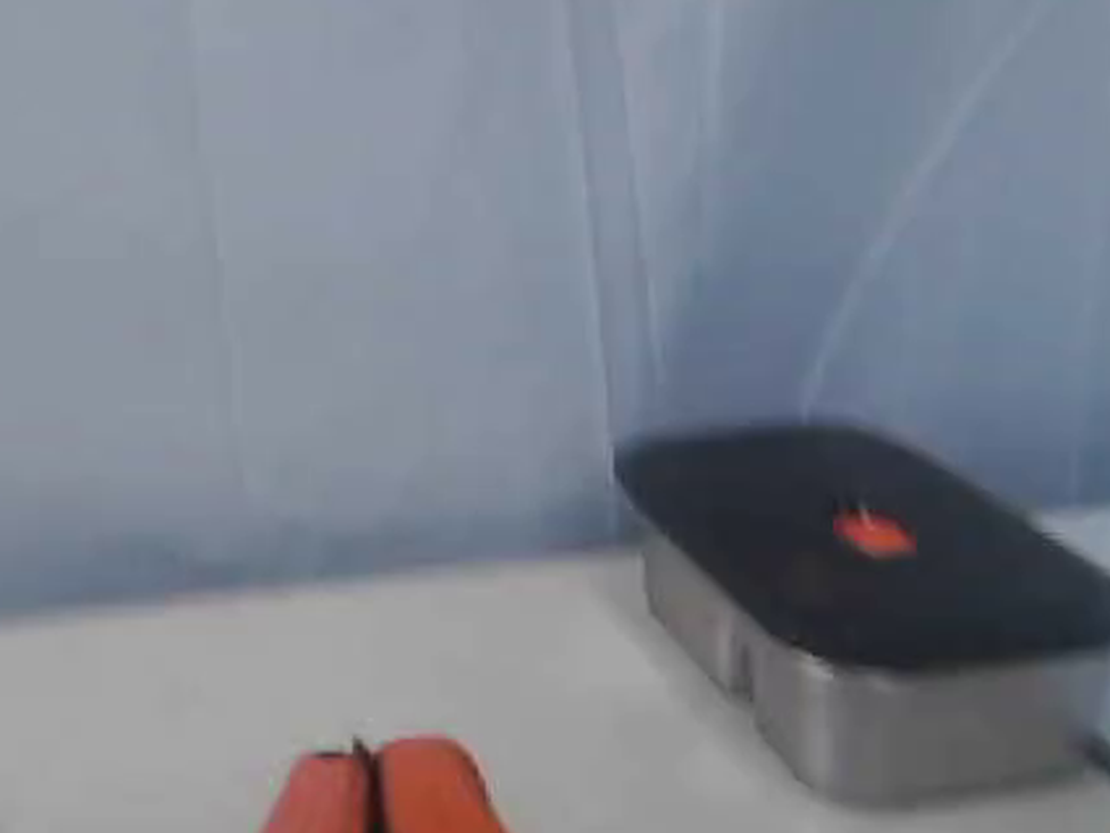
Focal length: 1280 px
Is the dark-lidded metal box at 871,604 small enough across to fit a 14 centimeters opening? No.
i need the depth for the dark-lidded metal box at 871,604 Somewhere near 51.0 centimeters.
